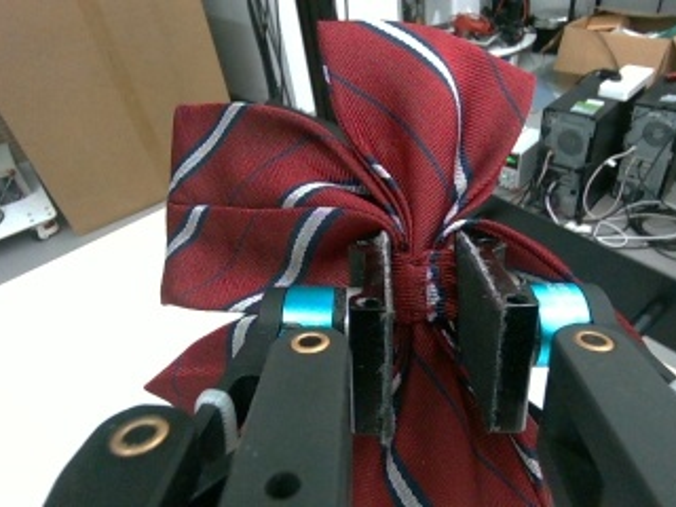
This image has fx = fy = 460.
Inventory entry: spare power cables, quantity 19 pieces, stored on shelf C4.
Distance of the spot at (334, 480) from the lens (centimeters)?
Roughly 4.7 centimetres.
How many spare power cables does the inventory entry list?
19 pieces
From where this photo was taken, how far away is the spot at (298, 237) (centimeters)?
Roughly 11.4 centimetres.
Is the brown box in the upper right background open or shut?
Open
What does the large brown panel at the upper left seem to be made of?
It seems to be made of cardboard.
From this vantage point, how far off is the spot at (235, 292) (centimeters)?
Roughly 13.0 centimetres.
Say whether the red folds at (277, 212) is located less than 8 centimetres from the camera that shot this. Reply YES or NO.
NO.
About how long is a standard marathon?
A standard marathon is about 42.2 kilometres long.
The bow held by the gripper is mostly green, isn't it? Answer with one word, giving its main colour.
Red
